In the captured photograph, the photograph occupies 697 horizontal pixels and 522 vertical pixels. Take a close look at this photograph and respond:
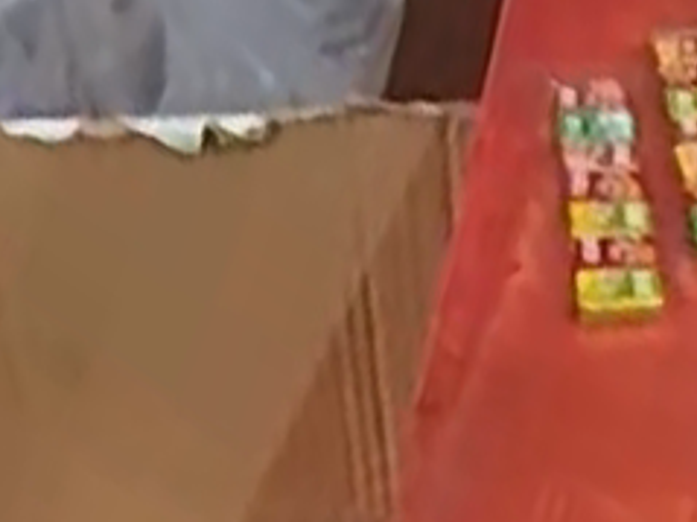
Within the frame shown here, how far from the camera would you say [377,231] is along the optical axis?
82.5 cm

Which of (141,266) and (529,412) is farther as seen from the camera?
(141,266)

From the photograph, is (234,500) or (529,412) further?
(234,500)

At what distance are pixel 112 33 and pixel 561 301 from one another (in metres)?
0.69

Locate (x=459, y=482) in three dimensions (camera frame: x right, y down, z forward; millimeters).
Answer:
(30, 60, 521)

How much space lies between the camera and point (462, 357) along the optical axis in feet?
1.86

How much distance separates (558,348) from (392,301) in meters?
0.28

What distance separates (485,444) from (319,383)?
35.2cm

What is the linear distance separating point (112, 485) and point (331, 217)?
184mm

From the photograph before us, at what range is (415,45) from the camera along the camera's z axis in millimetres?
1184

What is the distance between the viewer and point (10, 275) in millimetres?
870

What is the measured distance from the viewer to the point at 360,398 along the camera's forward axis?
2.874ft

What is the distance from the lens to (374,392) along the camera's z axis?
0.88 metres

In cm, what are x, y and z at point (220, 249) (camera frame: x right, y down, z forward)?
(-5.5, -0.5, 85.3)

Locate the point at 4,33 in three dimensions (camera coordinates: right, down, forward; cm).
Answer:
(-20.1, -13.5, 116.8)

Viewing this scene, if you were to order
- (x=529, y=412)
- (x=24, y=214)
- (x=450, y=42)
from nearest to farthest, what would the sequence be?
(x=529, y=412), (x=24, y=214), (x=450, y=42)

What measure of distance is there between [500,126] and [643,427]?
0.18 metres

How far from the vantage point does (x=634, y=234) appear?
1.947ft

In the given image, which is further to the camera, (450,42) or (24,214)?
(450,42)

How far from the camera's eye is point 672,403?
535 millimetres

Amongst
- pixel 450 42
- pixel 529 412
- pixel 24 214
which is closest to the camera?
pixel 529 412

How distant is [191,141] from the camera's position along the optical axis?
794 millimetres

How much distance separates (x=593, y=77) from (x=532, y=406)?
0.17 m
